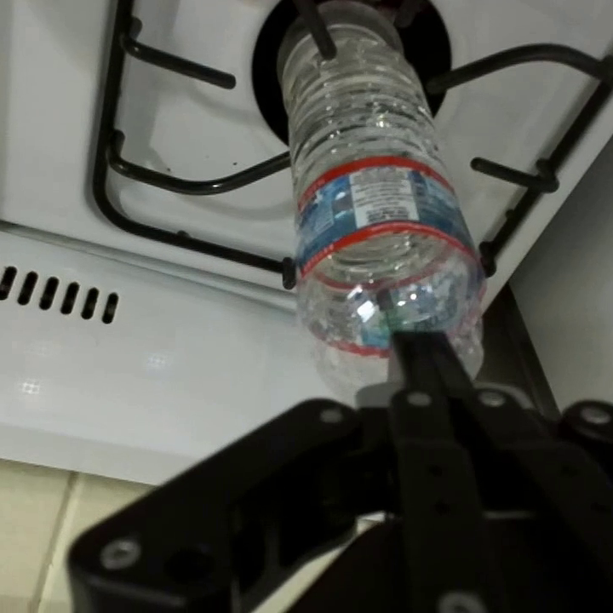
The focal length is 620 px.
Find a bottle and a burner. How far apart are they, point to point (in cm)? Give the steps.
Bottle: pixel (390, 273), depth ≈ 18.0 cm
Burner: pixel (424, 37), depth ≈ 29.8 cm
Difference in the image plane ≈ 12.4 cm
Depth difference = 29.8 - 18.0 = 11.8 cm
Distance = √(difference in the image plane² + depth difference²) = √(12.4² + 11.8²) = 17.1 cm
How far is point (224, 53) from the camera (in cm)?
30.6
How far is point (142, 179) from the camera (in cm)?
29.7
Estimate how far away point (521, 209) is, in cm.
35.0
